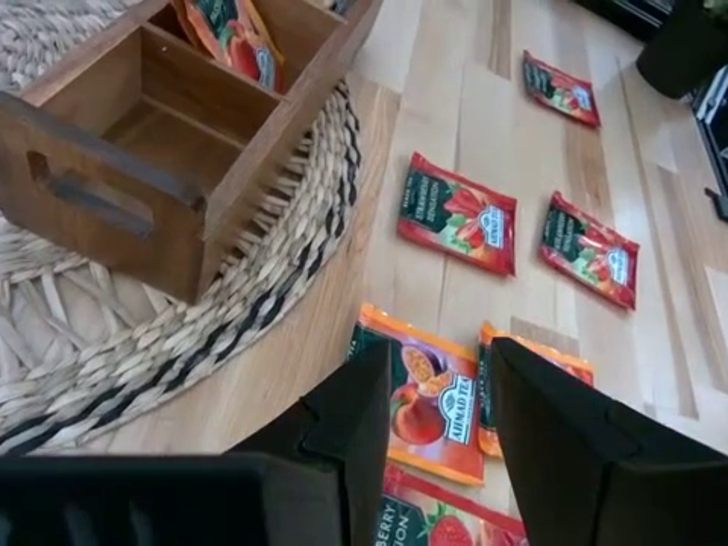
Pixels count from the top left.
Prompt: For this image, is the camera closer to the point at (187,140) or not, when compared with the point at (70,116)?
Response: no

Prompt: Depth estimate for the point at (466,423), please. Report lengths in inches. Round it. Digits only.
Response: 9

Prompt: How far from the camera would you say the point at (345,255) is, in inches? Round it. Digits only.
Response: 10

